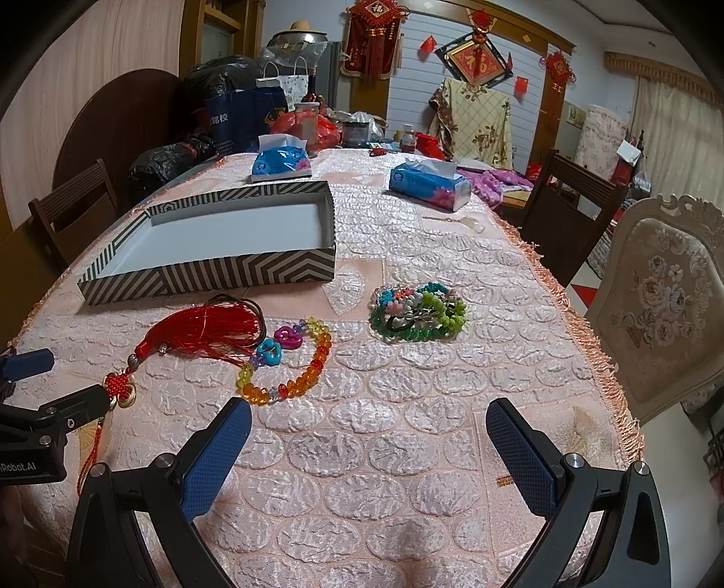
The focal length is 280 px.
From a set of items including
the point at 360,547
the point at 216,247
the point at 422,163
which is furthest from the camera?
the point at 422,163

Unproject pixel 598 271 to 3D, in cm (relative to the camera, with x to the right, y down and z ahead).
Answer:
(218.6, -46.8, 189.2)

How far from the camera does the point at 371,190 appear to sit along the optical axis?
482 mm

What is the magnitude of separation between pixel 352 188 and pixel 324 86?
171.3cm

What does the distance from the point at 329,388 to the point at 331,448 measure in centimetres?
4.5

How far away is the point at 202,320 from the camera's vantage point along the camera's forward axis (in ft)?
0.665

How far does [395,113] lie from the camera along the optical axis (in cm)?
222.4

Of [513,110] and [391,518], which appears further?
[513,110]

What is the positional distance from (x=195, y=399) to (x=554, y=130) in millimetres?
3921

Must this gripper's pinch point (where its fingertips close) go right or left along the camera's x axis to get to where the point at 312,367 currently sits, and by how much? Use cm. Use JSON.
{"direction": "left", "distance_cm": 3.8}

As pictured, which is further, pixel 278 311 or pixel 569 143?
pixel 569 143

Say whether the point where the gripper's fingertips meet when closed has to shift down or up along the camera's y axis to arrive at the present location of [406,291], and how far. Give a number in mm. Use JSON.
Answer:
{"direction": "up", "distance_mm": 62}

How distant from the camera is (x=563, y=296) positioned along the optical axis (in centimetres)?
27.4

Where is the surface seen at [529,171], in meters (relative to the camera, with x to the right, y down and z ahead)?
(1.967, -1.793, 2.555)

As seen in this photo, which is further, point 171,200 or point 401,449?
point 171,200

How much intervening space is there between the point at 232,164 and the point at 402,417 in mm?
815

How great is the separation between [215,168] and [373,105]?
2299 mm

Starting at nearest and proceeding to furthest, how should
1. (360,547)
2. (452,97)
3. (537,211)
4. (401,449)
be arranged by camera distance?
(360,547) → (401,449) → (537,211) → (452,97)

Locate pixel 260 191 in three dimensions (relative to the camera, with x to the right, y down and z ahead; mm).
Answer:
(-163, -205, 385)

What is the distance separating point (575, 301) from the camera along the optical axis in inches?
63.41

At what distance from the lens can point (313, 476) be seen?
0.468ft

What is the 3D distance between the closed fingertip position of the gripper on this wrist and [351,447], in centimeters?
4.7

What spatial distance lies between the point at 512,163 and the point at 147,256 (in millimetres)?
3350

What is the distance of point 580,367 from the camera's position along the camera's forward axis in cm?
20.6

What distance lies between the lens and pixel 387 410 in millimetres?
176

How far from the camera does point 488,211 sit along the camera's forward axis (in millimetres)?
463

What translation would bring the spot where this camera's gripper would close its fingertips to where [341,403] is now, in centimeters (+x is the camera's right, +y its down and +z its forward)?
(-1.6, 1.7, 4.8)
